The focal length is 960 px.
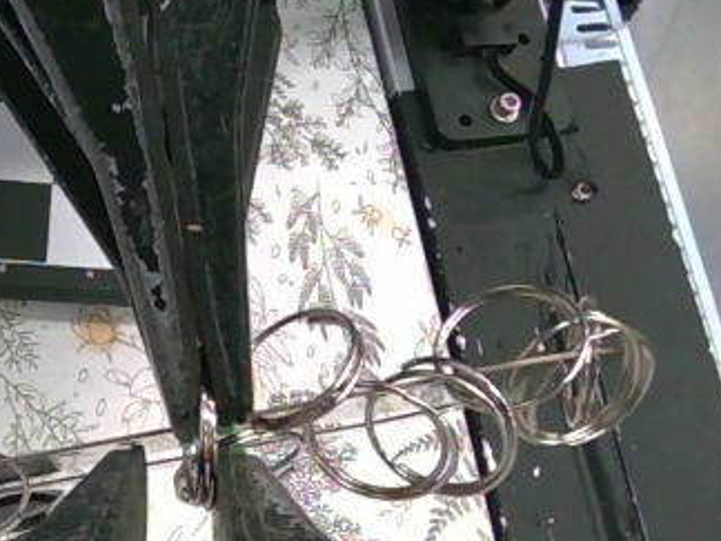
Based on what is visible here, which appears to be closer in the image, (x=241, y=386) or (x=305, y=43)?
(x=241, y=386)

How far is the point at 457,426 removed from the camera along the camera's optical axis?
0.425m

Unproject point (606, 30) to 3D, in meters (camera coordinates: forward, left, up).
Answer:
(0.523, -0.120, 0.119)

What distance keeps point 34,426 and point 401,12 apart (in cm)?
26.5

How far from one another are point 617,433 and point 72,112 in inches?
14.50

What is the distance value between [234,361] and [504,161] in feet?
1.184

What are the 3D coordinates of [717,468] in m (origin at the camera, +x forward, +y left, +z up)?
(0.452, -0.156, -0.089)

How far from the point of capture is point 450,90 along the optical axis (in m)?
0.474

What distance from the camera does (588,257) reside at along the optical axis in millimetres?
472

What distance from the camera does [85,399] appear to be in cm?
38.3

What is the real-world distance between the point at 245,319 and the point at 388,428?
0.950 ft

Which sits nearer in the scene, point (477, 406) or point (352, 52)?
point (477, 406)

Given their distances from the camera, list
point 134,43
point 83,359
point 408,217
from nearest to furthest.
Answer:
point 134,43 → point 83,359 → point 408,217

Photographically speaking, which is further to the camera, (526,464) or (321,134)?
(321,134)

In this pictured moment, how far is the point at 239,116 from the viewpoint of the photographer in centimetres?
12.5

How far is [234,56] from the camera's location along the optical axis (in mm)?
122

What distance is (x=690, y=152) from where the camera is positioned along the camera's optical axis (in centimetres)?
51.1

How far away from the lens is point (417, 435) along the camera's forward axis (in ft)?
1.378

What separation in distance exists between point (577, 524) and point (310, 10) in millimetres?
269

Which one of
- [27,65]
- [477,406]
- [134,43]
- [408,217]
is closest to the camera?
[134,43]

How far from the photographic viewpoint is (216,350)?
13.1 cm

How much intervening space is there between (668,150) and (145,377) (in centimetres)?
28.2

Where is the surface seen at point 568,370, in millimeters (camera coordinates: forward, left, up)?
(448, -90, -46)
